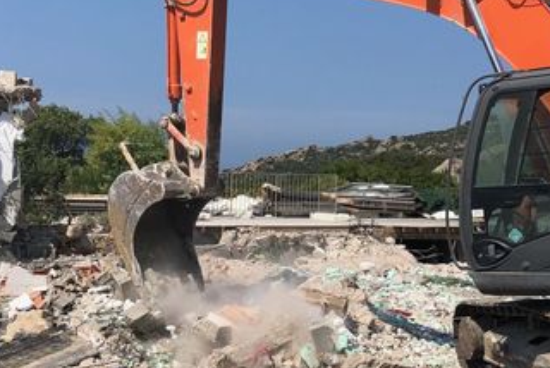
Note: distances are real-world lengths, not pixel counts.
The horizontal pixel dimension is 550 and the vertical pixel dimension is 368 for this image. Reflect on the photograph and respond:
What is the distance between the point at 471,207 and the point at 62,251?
9.26m

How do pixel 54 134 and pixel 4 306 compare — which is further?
pixel 54 134

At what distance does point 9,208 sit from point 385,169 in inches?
897

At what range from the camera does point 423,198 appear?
23.7 meters

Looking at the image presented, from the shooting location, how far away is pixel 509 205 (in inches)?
269

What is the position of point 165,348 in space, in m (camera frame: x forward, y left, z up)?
(8.80, 1.01, -1.52)

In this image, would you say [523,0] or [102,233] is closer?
[523,0]

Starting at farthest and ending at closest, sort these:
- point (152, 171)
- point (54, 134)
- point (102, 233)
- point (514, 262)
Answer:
point (54, 134) → point (102, 233) → point (152, 171) → point (514, 262)

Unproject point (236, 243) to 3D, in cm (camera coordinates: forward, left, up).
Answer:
(1490, 61, -93)

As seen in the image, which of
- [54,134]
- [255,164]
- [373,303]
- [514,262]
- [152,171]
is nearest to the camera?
[514,262]

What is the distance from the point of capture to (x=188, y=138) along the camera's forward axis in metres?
9.47

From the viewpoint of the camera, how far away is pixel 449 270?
51.2ft

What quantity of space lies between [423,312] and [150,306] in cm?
363

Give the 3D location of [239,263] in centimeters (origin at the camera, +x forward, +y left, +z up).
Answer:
(1250, 47, -105)

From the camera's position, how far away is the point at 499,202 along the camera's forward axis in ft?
22.6

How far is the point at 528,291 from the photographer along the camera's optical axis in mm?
6773

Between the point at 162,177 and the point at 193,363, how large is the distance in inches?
74.5

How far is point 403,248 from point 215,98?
8276mm

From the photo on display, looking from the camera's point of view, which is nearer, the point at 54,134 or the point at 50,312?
the point at 50,312

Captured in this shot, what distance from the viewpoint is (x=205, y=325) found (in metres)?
8.55

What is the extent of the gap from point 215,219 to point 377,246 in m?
3.46

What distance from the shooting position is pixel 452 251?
7447 mm

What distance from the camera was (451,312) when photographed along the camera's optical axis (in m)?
11.3
